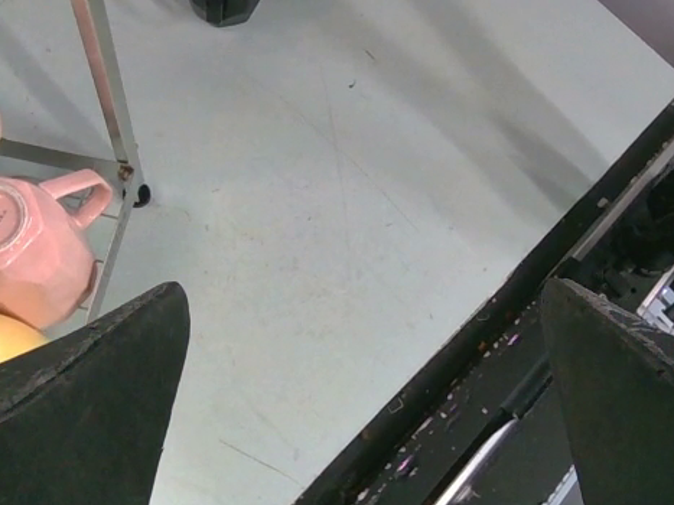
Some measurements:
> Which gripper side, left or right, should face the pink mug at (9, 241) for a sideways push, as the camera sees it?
Left
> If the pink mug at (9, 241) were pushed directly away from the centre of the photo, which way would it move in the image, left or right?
Left
